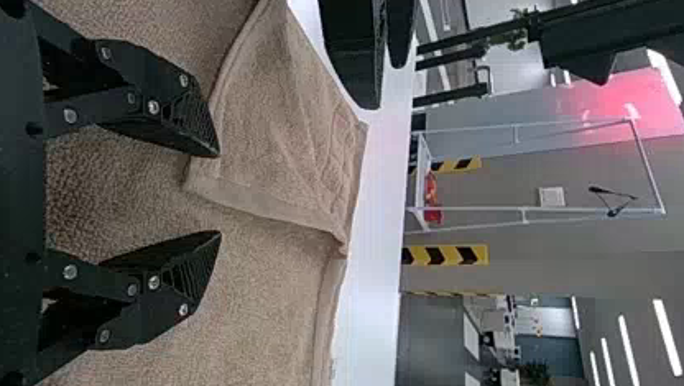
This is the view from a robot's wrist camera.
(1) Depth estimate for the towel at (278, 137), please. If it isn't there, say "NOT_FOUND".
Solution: 0.9 feet
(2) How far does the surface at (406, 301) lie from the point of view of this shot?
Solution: 10.8 feet
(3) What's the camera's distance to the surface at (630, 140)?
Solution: 6.5 feet
